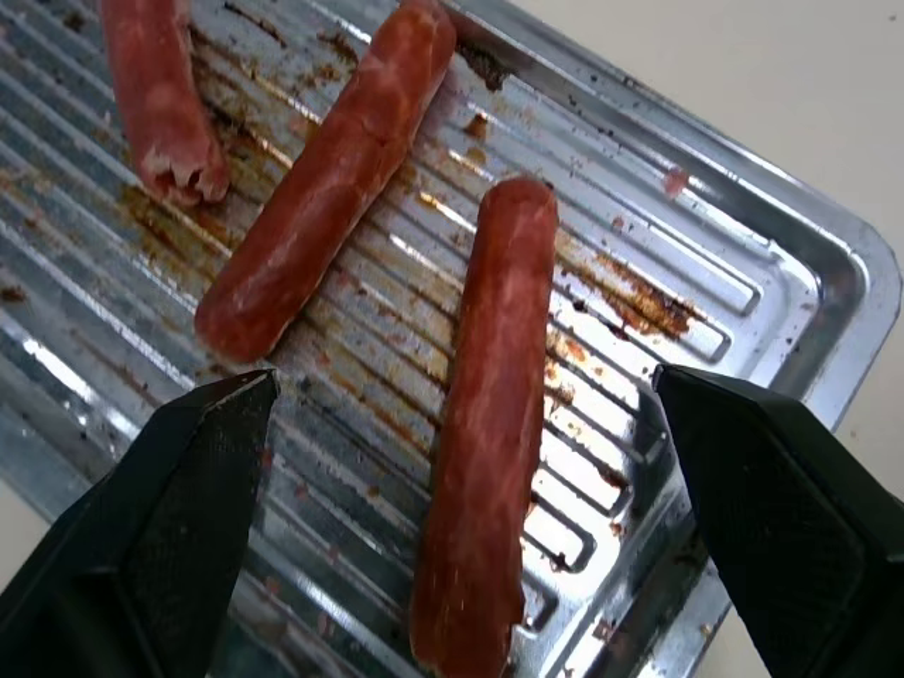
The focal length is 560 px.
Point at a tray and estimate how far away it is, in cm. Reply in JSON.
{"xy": [745, 276], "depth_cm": 12.5}
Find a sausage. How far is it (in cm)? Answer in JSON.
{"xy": [359, 147], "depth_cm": 12.0}
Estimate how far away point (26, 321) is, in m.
0.118
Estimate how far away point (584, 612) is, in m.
0.101
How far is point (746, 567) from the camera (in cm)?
7.4
